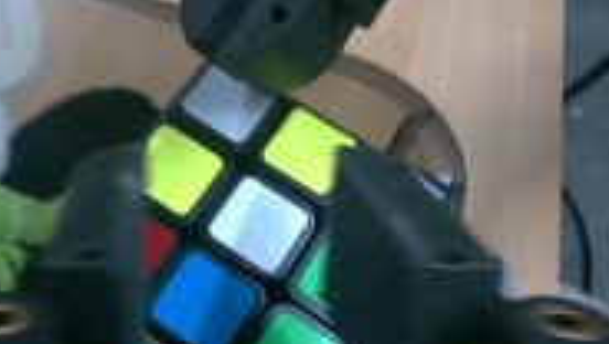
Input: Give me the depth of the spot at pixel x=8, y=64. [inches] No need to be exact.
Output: 9in
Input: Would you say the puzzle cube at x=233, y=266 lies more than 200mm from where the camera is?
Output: No
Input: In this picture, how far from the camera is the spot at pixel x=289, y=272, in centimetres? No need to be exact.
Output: 13cm
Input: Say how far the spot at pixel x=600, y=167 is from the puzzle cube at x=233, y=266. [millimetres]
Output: 1097mm
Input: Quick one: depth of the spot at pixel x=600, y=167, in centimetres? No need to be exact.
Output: 114cm
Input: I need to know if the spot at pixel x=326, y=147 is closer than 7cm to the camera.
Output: No
